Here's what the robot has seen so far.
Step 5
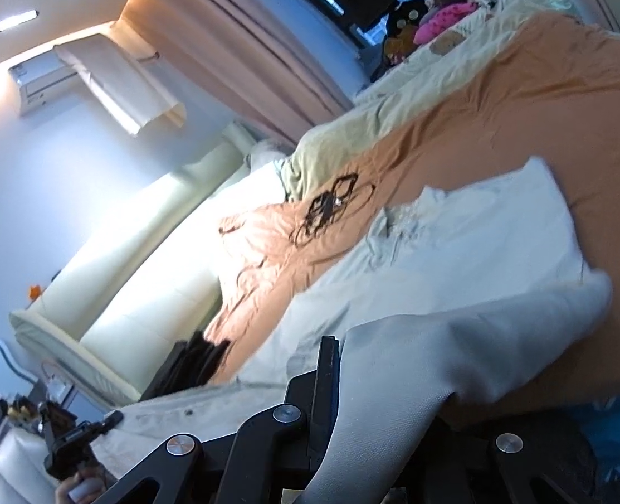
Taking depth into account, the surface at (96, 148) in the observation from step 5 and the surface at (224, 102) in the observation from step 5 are 920 millimeters apart.
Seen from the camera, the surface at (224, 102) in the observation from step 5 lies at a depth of 2129 millimeters.
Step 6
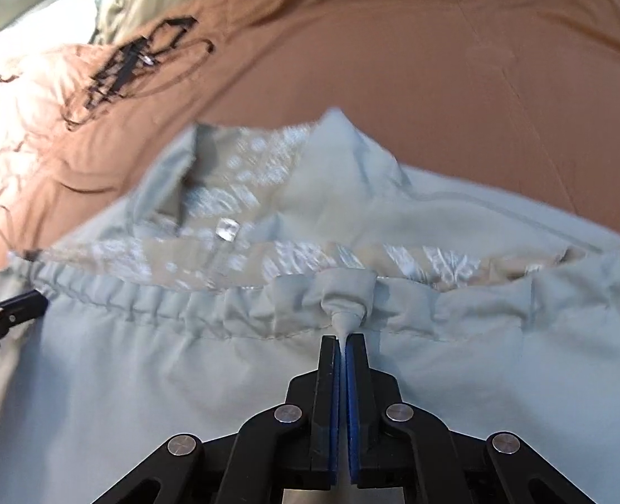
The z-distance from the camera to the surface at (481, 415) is 108 millimeters.
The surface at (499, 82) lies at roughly 263 millimeters from the camera.
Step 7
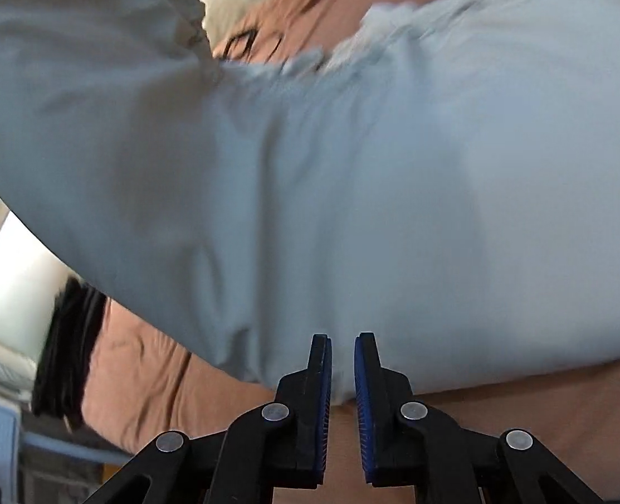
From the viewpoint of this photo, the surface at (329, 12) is 565 millimeters away.
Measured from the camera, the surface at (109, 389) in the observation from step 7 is 411 millimeters away.
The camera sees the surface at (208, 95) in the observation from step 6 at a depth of 398 millimeters.
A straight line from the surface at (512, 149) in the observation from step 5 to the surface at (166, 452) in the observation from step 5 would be 697 millimeters long.
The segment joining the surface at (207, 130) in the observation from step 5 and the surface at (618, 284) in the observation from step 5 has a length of 2399 millimeters.
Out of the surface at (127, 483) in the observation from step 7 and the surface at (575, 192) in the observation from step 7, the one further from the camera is the surface at (575, 192) in the observation from step 7.
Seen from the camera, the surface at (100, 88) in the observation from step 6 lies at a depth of 592 millimeters.
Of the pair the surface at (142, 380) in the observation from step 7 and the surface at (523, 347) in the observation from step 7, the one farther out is the surface at (142, 380) in the observation from step 7.
